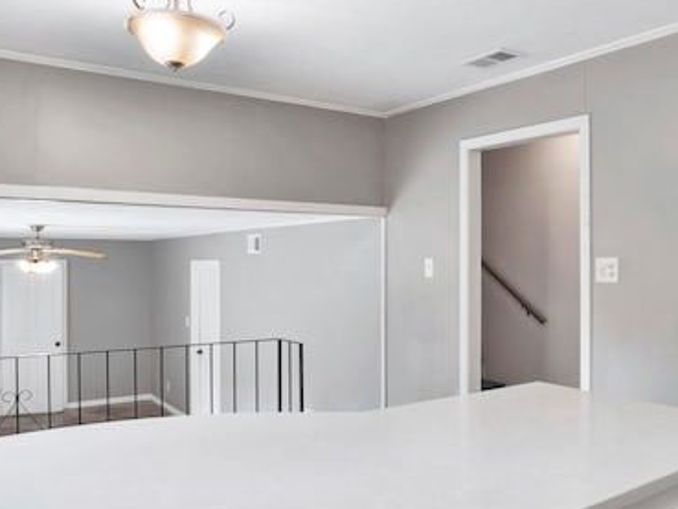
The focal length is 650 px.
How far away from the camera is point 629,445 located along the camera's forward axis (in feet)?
5.32

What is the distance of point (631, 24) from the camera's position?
9.63ft

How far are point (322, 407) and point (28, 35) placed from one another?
11.3 feet

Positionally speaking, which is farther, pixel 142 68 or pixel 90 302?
pixel 90 302

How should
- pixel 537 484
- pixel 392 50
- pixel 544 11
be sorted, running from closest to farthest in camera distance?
1. pixel 537 484
2. pixel 544 11
3. pixel 392 50

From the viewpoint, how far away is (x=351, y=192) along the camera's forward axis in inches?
181

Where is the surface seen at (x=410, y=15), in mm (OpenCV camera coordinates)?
(319, -1052, 2881)

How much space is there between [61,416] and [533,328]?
6.80 metres

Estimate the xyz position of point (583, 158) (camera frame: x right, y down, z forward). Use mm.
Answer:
(1270, -495, 3349)

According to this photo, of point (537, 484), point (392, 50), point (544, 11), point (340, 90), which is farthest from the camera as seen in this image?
point (340, 90)

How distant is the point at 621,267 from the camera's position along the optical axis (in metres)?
3.17

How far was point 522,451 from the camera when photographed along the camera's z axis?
1576 millimetres

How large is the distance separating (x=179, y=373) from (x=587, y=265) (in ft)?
22.0

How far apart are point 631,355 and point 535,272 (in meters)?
1.68

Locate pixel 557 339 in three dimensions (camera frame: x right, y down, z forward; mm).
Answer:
(1559, 603, 4578)

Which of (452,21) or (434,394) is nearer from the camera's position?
(452,21)

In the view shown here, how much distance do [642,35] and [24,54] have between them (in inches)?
121

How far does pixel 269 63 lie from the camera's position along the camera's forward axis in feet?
11.7

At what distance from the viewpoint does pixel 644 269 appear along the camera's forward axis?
10.1 feet

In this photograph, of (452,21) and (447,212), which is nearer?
(452,21)

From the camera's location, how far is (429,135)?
437 cm

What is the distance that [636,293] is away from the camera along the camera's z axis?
3097 mm

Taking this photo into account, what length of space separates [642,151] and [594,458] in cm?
203
